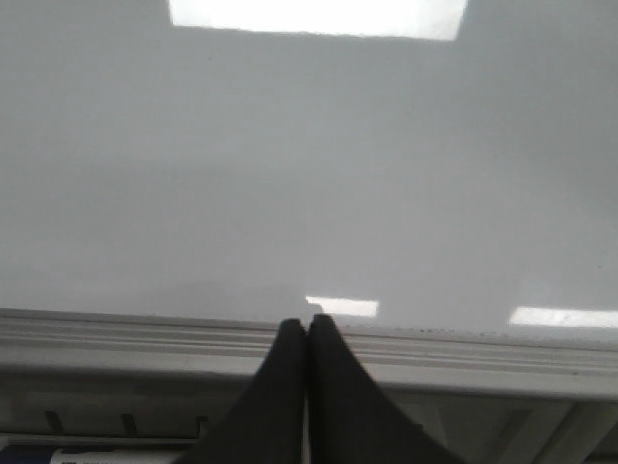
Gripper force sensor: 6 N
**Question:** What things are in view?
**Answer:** A pale flat surface, a light grey raised edge, a dark gripper and a dark cylindrical object

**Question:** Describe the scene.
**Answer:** A smooth, pale grey surface fills most of the view, with bright white patches at the top and near its lower edge. A light grey strip runs across below it, and a dark, blurry gripper pokes up from the bottom centre. Under the strip is a darker area with part of a dark cylindrical object at the lower left.

**Question:** Estimate the camera's range to the surface at [70, 213]. Use meters.
**Answer:** approx. 0.176 meters

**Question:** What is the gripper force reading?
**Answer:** 6 N

**Question:** Are the camera and the point at pixel [106, 336] more than 0.25 meters apart? True or false?
**Answer:** false

**Question:** Find the distance between the surface at [270, 22] and the camera. Use meters.
**Answer:** approx. 0.180 meters

**Question:** Calculate the distance from the point at pixel [106, 336] to the surface at [270, 22]. Use meters.
**Answer:** approx. 0.126 meters

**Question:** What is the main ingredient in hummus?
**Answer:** Chickpeas

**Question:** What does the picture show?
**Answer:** A dark gripper in front of a plain pale grey surface with a raised light grey edge along its lower side.

